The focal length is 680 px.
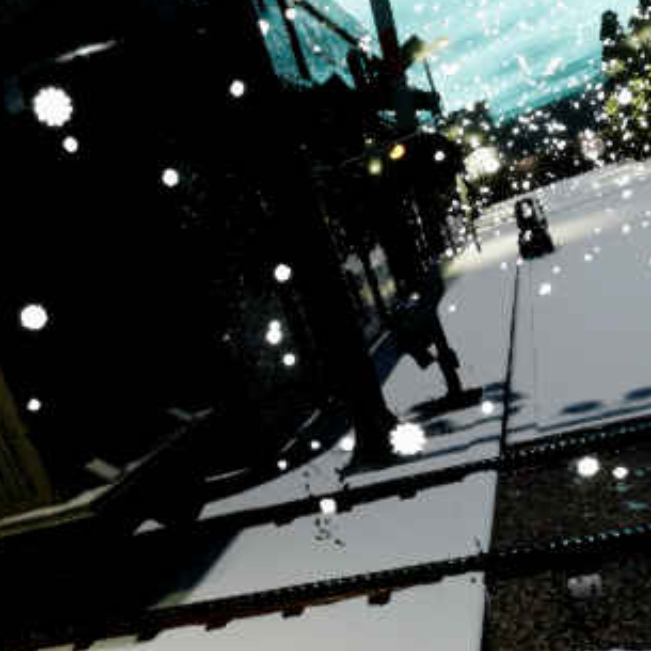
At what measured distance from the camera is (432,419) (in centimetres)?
1006

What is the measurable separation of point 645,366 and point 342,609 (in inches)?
261

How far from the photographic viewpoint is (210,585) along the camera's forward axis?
268 inches

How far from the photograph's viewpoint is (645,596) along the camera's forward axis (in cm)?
463

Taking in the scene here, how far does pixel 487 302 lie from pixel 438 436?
10.5 metres

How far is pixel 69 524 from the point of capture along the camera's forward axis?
5.98m

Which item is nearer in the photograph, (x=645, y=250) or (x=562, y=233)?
(x=645, y=250)

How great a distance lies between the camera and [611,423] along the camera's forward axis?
8149 mm

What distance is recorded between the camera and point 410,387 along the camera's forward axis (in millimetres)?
12454

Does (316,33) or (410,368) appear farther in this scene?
(316,33)

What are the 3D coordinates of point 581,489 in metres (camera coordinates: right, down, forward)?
(2.43, 1.60, 6.48)

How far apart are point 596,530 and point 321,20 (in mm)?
22587

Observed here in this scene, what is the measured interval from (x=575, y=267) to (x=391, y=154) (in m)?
13.4

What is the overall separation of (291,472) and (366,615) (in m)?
4.54

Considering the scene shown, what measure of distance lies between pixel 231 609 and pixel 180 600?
0.96 m

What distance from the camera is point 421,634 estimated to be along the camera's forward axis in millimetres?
4789

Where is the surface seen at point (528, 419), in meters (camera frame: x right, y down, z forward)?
(2.71, 1.32, 9.24)

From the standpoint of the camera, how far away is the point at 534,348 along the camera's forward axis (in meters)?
13.3

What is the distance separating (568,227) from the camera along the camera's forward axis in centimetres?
3502

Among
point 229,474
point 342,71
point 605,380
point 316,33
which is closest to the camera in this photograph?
point 605,380

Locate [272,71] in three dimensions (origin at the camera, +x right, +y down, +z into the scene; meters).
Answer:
(-0.66, -2.92, 8.51)

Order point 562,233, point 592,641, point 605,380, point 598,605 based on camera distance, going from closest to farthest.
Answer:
point 592,641 < point 598,605 < point 605,380 < point 562,233

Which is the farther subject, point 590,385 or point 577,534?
point 590,385
